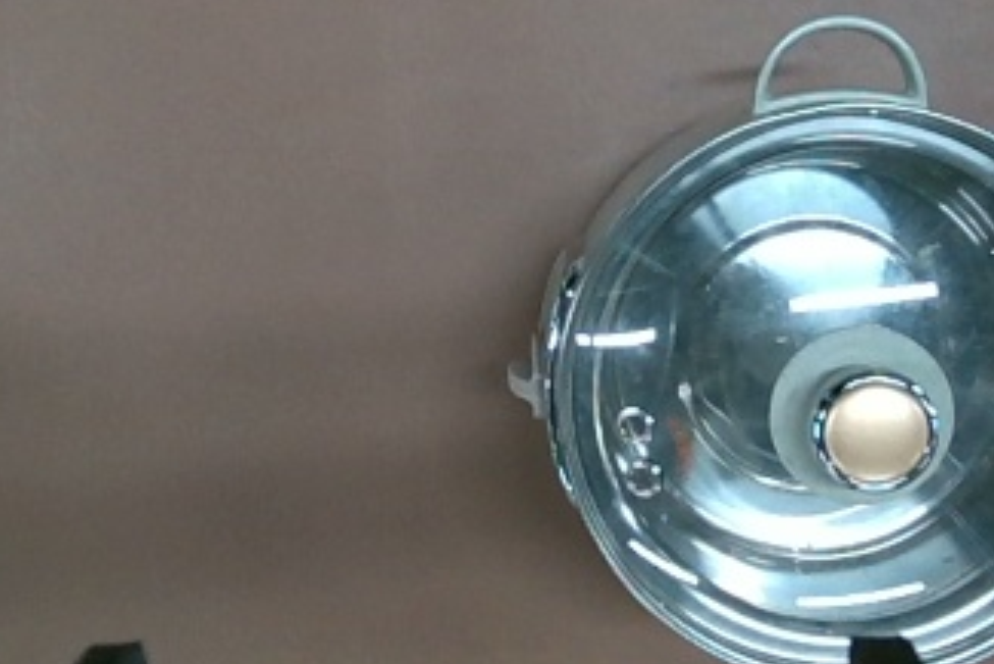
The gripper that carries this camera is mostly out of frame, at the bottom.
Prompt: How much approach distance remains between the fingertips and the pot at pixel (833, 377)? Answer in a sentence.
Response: The fingertips would draw level with the pot at pixel (833, 377) after a forward move of 27.8 cm.

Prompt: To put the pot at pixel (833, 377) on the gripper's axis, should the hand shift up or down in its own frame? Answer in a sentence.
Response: In the end effector's frame, the vertical direction toward the pot at pixel (833, 377) is down.

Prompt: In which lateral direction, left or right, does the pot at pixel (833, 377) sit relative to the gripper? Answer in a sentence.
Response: In this image, the pot at pixel (833, 377) sits on the gripper's right.

